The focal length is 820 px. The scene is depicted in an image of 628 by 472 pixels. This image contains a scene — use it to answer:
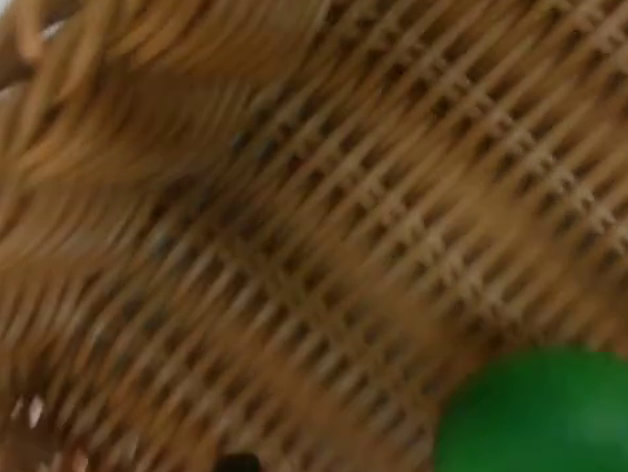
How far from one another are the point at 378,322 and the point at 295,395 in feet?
0.076

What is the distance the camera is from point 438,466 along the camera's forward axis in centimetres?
16.3

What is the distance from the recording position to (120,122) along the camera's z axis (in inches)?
5.48

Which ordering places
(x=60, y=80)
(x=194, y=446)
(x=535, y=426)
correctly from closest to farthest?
(x=60, y=80) < (x=535, y=426) < (x=194, y=446)

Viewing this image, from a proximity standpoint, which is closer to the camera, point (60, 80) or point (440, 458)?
point (60, 80)

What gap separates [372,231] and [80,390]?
0.070 m

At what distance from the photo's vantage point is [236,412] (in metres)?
0.169

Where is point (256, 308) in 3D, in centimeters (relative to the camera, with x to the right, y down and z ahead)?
(-1.2, 1.5, 16.6)

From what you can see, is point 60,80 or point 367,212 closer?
point 60,80

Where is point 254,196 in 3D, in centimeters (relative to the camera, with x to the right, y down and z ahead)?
(-1.2, -0.8, 16.3)

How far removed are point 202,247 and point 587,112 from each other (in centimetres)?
7.8

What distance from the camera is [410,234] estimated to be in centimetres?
16.3

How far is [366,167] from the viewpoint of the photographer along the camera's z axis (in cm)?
16.2

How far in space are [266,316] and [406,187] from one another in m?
0.038

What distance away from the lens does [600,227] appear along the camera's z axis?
0.527 ft

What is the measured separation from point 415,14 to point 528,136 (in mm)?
31

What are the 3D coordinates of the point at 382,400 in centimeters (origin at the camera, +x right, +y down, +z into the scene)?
(1.4, 3.4, 16.8)

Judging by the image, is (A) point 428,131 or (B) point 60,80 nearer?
(B) point 60,80

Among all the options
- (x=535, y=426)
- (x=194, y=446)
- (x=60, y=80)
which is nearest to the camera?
(x=60, y=80)

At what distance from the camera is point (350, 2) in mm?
158

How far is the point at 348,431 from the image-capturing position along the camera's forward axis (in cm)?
16.8

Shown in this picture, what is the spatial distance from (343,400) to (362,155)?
0.165 ft

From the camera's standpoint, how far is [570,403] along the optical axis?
0.150 metres
